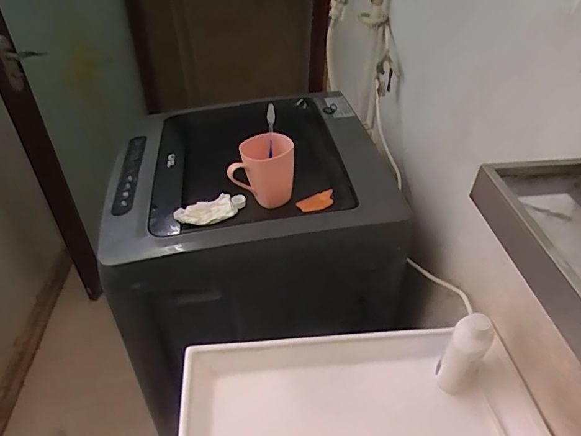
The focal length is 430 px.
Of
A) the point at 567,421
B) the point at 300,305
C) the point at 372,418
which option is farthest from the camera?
the point at 300,305

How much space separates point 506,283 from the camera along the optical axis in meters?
0.630

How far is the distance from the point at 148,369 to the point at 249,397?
26.8 cm

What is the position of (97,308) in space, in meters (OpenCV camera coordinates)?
(-0.783, 0.366, 1.735)

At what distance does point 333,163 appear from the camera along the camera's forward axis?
114.1 centimetres

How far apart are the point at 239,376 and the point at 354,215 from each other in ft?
1.057

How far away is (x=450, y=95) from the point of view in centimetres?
105.2

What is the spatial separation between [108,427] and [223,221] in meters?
1.018

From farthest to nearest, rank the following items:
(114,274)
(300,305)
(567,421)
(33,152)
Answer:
1. (33,152)
2. (300,305)
3. (114,274)
4. (567,421)

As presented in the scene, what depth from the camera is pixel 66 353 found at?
161.6cm

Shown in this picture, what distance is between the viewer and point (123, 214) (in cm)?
79.2

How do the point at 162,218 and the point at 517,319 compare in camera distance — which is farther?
the point at 162,218

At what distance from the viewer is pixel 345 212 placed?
0.747 meters

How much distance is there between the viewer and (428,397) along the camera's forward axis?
0.602 meters

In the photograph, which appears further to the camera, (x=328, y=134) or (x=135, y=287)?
(x=328, y=134)

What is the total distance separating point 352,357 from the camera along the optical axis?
0.642 m

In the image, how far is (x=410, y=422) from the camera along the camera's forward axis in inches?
23.08

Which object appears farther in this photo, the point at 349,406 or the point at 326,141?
the point at 326,141

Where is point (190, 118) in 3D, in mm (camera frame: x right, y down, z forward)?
(-268, -267, 1146)

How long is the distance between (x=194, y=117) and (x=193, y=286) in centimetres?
55.9

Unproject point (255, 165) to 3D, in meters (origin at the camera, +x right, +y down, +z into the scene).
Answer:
(-0.061, -0.091, 0.745)

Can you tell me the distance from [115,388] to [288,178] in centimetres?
115.1

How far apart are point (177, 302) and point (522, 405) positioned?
1.794 ft
